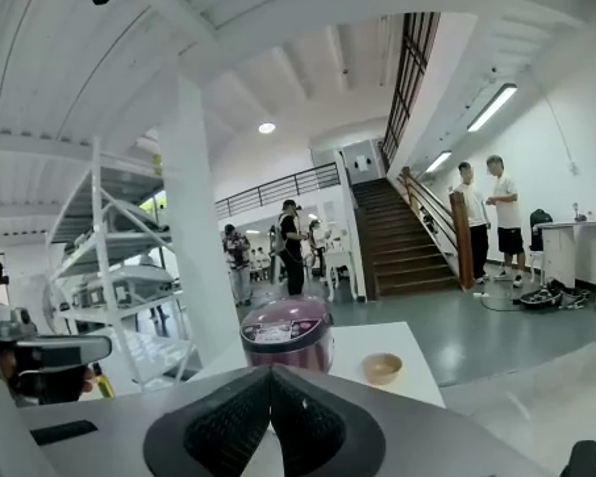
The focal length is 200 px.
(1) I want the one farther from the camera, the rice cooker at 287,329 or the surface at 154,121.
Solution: the surface at 154,121
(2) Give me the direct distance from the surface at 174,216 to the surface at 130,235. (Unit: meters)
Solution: 0.29 m
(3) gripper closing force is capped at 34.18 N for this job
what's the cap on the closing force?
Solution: 34.18 N
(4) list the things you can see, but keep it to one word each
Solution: cooker, bowl, table, gripper, stairs, railing, shelves, pillar, people, lights
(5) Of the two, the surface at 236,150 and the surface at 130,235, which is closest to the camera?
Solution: the surface at 130,235
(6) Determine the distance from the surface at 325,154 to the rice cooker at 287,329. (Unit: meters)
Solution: 7.61 m
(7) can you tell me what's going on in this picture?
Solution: a gripper is pointed at a white table with a rice cooker and a small bowl on it, in a big white room with stairs, shelves and several people standing around.
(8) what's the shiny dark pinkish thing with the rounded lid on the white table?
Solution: it's a rice cooker.
